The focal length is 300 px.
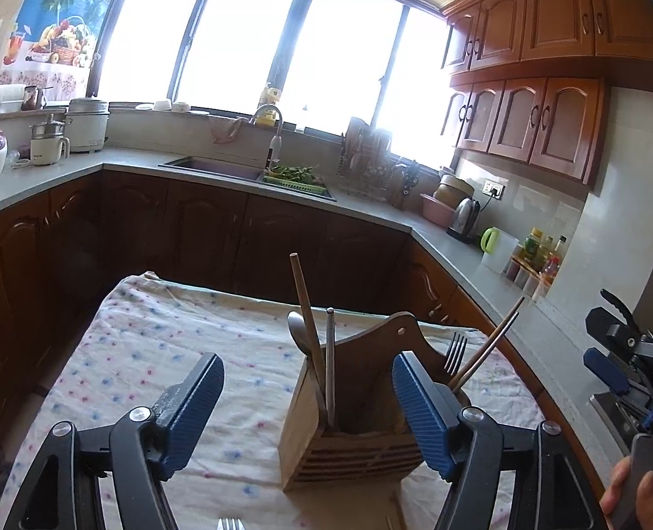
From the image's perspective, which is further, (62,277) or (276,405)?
(62,277)

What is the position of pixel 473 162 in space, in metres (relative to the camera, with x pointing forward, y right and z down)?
(1.725, 0.985, -0.686)

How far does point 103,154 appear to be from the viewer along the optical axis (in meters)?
1.12

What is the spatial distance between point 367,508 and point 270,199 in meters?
1.11

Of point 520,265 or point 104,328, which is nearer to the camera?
point 104,328

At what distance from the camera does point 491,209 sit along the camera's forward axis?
1.49 m

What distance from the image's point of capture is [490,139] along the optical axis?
116.4cm

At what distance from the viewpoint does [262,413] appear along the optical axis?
12.06 inches

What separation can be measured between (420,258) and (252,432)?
1.01m

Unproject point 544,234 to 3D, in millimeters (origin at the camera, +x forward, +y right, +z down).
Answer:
(1085, 1000, -150)

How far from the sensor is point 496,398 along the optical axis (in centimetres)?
43.8

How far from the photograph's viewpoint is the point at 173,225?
3.771 feet

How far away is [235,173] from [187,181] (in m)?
0.40

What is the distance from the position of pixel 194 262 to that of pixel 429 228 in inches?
43.60

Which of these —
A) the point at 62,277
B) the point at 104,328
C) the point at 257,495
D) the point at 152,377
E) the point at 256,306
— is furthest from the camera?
the point at 62,277

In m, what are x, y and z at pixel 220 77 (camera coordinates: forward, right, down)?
(1.528, -0.649, -1.210)

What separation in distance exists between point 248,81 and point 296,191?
0.98 m

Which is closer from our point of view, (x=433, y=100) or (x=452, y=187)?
(x=452, y=187)

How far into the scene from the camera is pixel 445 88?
5.244 ft

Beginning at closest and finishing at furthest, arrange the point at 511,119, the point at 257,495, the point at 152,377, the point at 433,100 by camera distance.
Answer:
the point at 257,495
the point at 152,377
the point at 511,119
the point at 433,100

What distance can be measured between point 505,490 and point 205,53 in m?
2.29

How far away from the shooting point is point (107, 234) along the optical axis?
1.10m

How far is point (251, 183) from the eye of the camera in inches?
45.26
